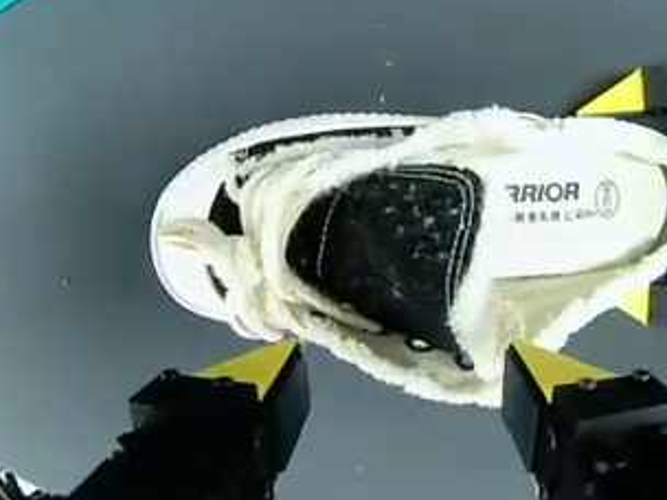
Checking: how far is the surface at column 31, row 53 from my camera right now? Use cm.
I'd say 27.8 cm.
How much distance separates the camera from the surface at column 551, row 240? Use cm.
Close to 18.6 cm.
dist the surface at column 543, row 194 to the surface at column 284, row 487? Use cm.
It's about 24.5 cm.
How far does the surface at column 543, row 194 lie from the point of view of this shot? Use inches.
The surface at column 543, row 194 sits about 7.2 in away.
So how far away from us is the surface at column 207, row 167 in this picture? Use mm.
201 mm, roughly.
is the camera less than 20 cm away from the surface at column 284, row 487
No
